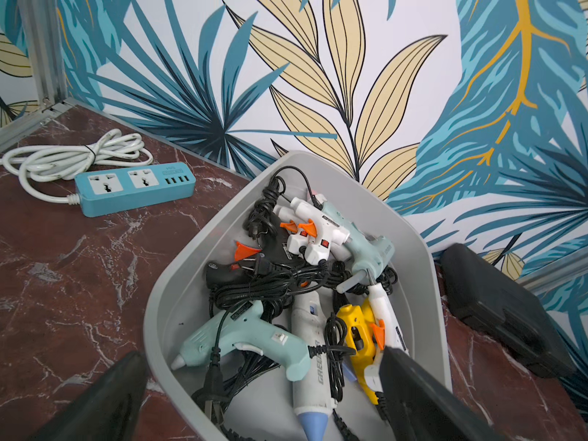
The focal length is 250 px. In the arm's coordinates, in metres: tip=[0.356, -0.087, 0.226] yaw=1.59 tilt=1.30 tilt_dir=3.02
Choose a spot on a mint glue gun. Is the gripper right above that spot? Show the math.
Mint glue gun: pixel (247, 333)
Where the gripper would land: (186, 416)
Gap right in the image ≈ 0.055 m
Gap up in the image ≈ 0.075 m
Image right, in the arm's axes = (cos(yaw), sin(yaw)) = (cos(1.59), sin(1.59)) = (-0.019, 1.000)
Image up, in the arm's axes = (-sin(yaw), cos(yaw)) = (-1.000, -0.019)
Move = gap right × image right + gap up × image up = 0.055 × (-0.019, 1.000) + 0.075 × (-1.000, -0.019) = (-0.076, 0.054) m
Goal = tip + move = (0.356, -0.087) + (-0.076, 0.054) = (0.280, -0.033) m
Distance to move = √((-0.076)² + 0.054²) = 0.093 m
Lined up (within 0.02 m)? 0.093 ≥ 0.02, so no
